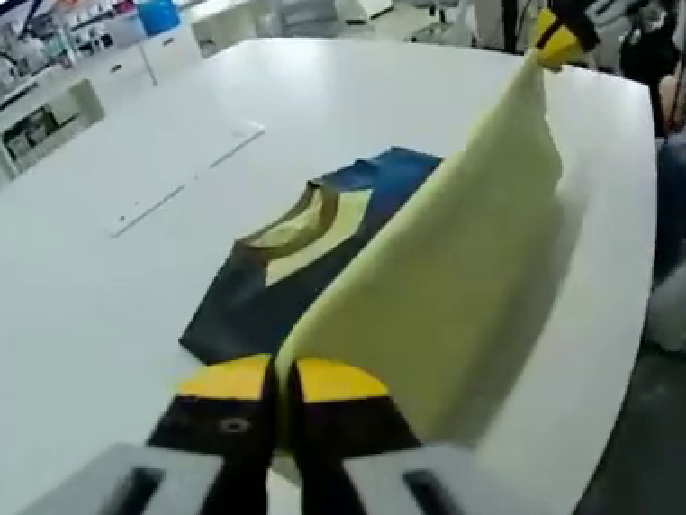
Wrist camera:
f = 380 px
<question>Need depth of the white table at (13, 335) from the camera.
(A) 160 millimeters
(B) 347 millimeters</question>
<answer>(B)</answer>
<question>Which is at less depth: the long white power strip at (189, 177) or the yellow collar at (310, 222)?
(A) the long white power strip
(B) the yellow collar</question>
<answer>(B)</answer>
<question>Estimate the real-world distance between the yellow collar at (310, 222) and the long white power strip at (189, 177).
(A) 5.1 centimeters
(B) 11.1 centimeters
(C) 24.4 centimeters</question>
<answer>(C)</answer>
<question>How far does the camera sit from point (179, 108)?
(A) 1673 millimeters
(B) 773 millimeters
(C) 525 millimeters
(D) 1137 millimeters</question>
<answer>(B)</answer>
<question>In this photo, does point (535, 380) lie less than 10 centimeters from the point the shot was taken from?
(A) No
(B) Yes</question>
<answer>(A)</answer>
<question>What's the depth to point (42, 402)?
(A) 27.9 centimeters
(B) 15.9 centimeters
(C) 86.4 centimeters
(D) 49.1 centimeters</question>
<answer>(A)</answer>
